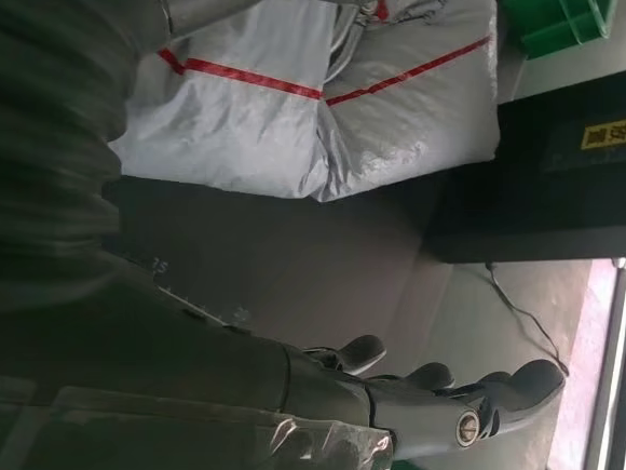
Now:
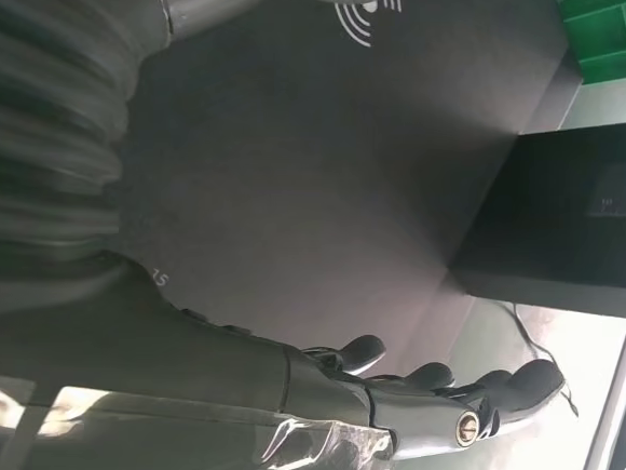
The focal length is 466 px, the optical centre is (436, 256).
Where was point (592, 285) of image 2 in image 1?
[550, 232]
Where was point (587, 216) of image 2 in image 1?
[541, 173]
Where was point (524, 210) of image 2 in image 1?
[484, 177]
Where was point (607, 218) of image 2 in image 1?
[558, 172]
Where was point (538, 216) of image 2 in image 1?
[497, 180]
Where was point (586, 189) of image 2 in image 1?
[537, 150]
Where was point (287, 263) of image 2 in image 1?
[272, 244]
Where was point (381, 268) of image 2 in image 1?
[359, 243]
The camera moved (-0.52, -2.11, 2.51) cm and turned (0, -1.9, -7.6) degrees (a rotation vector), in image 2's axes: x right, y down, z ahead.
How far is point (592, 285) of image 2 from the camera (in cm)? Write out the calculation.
Match in image 1: (550, 232)
Lens distortion: small
Without the rotation = (550, 232) rotated by (0, 1.9, 7.6) degrees = (569, 248)
Parallax in y = 248 − 285 = -37 px
Pixels from centre = 248 − 256 = -8 px
Depth = (focal length × move down − pixels from centre × move ahead) ÷ parallax = (466 × (-2.11) − (-8) × 2.51) ÷ (-37) = (-983.26 − (-20.08)) ÷ (-37) = -963.18 ÷ (-37) = 26.0 cm
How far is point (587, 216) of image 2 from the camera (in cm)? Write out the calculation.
Match in image 1: (541, 173)
Lens distortion: small
Without the rotation = (541, 173) rotated by (0, 1.9, 7.6) degrees = (568, 188)
Parallax in y = 188 − 216 = -28 px
Pixels from centre = 188 − 256 = -68 px
Depth = (focal length × move down − pixels from centre × move ahead) ÷ parallax = (466 × (-2.11) − (-68) × 2.51) ÷ (-28) = (-983.26 − (-170.68)) ÷ (-28) = -812.58 ÷ (-28) = 29.0 cm
